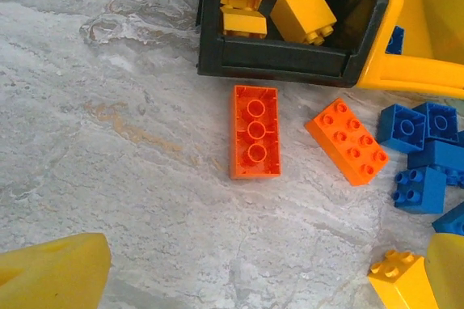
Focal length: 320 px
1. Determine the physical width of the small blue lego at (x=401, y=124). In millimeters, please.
36
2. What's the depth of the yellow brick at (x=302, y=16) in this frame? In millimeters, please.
241
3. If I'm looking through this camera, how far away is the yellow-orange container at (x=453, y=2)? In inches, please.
11.5
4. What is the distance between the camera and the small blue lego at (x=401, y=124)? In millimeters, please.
256
